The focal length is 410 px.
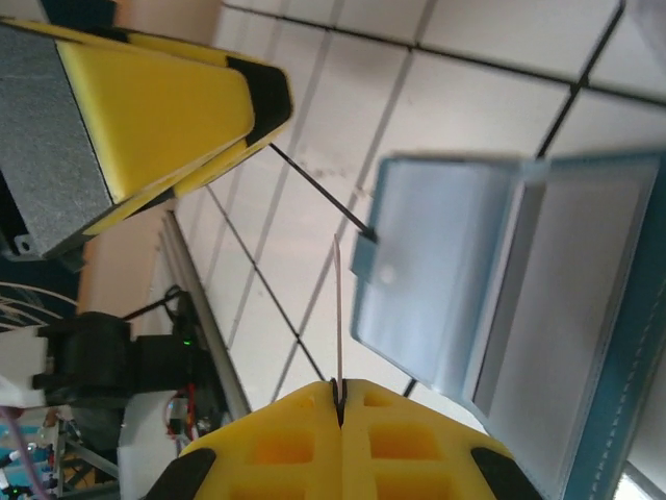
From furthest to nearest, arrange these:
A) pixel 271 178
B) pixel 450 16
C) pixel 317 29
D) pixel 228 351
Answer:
pixel 228 351 → pixel 271 178 → pixel 317 29 → pixel 450 16

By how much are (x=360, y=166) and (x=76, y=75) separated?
18.1 centimetres

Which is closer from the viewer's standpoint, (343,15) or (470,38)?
(470,38)

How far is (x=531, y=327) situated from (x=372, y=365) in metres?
0.102

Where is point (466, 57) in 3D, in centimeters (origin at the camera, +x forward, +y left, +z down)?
(19.0, -6.3, -9.2)

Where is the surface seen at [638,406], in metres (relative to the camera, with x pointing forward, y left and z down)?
(0.114, -0.085, 0.043)

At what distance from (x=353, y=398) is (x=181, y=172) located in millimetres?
71

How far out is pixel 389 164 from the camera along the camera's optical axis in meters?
0.228

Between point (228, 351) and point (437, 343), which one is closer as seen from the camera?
point (437, 343)

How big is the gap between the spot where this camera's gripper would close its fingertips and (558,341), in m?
0.086

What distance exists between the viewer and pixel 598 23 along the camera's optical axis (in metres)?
0.143

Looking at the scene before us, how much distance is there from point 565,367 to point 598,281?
30mm

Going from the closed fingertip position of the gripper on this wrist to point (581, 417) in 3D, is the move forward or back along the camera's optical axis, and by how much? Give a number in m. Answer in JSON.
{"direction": "forward", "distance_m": 0.030}

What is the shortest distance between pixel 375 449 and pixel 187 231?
0.544m

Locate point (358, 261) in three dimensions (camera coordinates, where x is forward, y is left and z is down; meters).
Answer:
(0.230, -0.014, 0.004)

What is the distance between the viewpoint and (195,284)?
50.4 cm

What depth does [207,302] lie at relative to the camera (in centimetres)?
47.3

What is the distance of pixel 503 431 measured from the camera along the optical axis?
0.148 metres

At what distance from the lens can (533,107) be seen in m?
0.161

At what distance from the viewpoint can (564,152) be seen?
15.0 centimetres

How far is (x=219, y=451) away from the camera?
63mm

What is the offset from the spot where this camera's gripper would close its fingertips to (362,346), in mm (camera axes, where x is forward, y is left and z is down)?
(143, -15, 18)

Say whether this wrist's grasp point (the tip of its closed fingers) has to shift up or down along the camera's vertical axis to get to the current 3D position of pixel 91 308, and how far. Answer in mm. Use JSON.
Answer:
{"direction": "down", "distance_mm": 62}

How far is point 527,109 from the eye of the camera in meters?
0.163

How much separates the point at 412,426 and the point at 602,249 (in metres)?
0.102

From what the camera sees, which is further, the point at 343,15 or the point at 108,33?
the point at 343,15

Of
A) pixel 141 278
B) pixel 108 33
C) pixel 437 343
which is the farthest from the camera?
pixel 141 278
